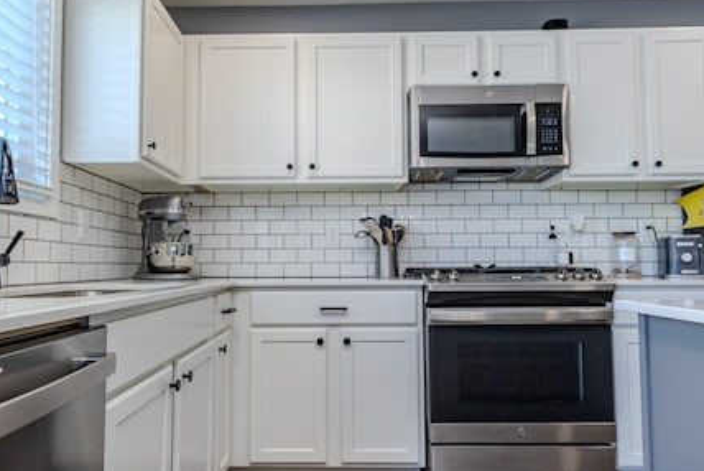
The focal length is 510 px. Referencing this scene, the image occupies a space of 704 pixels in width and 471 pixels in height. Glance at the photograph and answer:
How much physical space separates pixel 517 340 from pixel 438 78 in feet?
4.34

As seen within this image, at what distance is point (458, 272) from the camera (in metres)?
2.68

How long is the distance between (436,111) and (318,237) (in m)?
0.91

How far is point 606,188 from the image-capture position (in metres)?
2.85

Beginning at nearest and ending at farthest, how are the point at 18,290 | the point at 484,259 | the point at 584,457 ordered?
1. the point at 18,290
2. the point at 584,457
3. the point at 484,259

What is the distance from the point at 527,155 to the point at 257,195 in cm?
142

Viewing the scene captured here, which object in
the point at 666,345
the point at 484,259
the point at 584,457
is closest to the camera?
the point at 666,345

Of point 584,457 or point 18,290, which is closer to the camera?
point 18,290

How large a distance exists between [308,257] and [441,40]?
1319 millimetres

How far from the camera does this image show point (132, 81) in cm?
195

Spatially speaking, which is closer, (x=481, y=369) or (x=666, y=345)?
(x=666, y=345)

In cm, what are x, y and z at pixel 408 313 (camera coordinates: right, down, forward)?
(25, 35, 226)

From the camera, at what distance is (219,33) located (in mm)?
2825

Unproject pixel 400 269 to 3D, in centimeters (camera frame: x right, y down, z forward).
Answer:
(26, 18, 279)

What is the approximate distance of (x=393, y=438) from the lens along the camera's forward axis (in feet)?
7.29

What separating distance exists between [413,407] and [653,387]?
3.79 feet

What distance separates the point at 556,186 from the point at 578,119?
1.21 feet

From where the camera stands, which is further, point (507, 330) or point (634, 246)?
point (634, 246)

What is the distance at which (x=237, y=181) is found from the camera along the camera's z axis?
8.33ft

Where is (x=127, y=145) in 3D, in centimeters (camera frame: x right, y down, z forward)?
(-87, -35, 193)

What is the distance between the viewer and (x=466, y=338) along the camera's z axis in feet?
7.24

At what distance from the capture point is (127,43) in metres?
1.94

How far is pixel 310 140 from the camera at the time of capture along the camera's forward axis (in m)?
2.56
